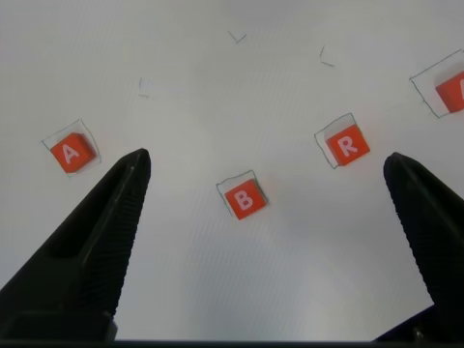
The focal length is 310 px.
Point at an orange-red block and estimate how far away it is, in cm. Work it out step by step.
Position in the image: (245, 198)
Edges: (231, 207), (259, 191)
Span in the image = √((259 − 231)² + (207 − 191)²) = 32 px
True span ≈ 3.0 cm
Distance from the camera = focal length × true span ÷ span in the image = 310 × 3.0 ÷ 32 = 29.1 cm
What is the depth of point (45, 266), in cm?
7.3
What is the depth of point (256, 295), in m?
0.315
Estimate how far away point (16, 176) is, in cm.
32.8
